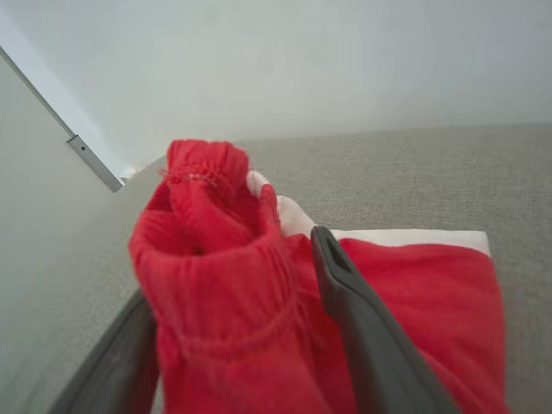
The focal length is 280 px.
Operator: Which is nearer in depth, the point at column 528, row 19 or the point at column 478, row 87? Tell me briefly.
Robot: The point at column 528, row 19.
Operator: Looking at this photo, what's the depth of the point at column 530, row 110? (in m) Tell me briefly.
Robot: Maybe 0.303 m.
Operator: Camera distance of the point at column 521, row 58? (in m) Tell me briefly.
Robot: It's roughly 0.280 m from the lens.
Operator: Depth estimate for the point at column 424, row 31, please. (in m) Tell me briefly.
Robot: Maybe 0.311 m.
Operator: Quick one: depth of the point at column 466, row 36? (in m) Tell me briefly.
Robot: Depth: 0.294 m.
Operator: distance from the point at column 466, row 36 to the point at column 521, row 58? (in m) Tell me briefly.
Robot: Approximately 0.056 m.
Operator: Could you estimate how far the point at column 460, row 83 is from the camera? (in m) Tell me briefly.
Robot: Estimated at 0.325 m.
